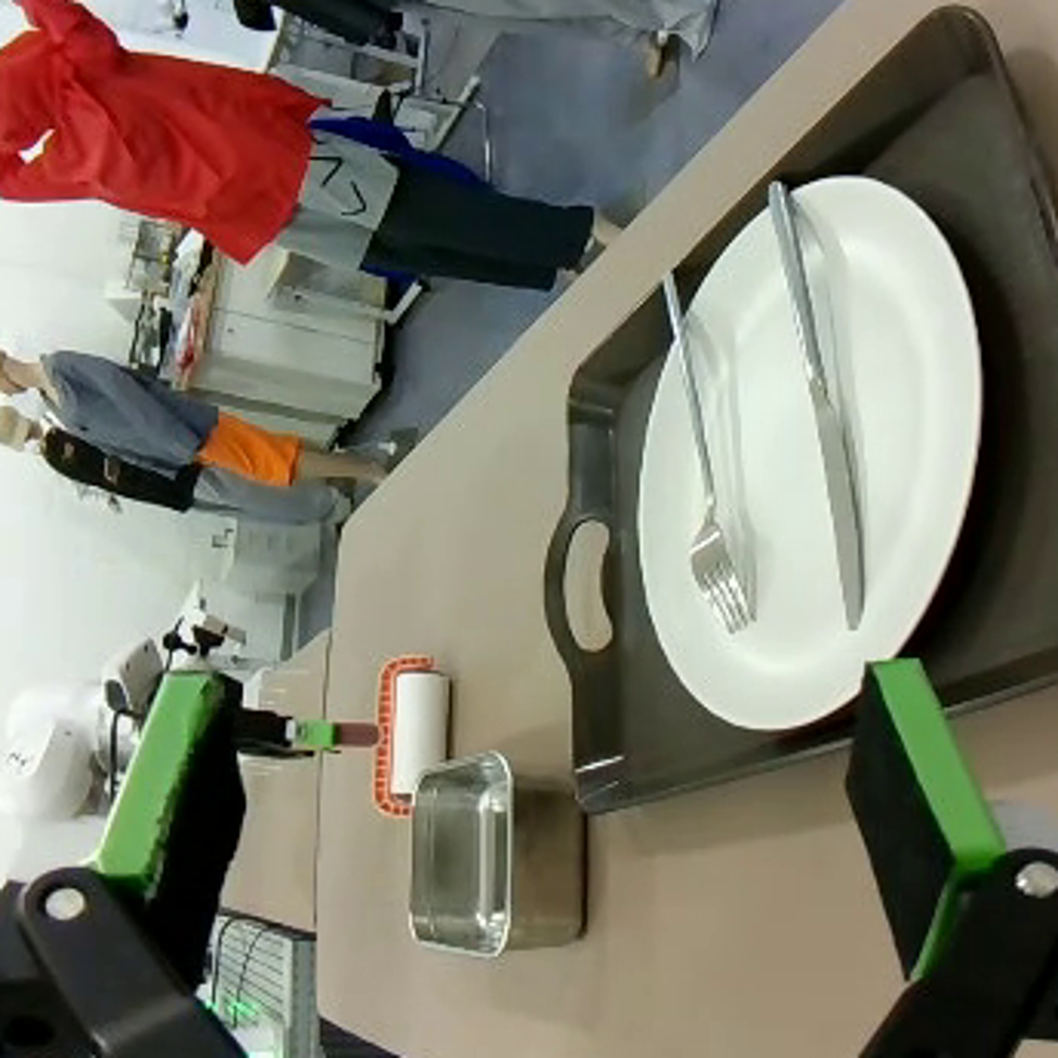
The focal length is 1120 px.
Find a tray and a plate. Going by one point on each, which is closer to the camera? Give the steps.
Tray: at (1031, 604), depth ≈ 37.8 cm
Plate: at (887, 287), depth ≈ 47.3 cm
Comparison: 37.8 < 47.3
Answer: tray
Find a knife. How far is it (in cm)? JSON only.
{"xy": [841, 475], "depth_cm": 47.5}
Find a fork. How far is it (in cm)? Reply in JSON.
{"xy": [718, 573], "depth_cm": 54.3}
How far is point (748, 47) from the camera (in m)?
2.354
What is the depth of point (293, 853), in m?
2.086
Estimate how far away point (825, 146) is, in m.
0.521
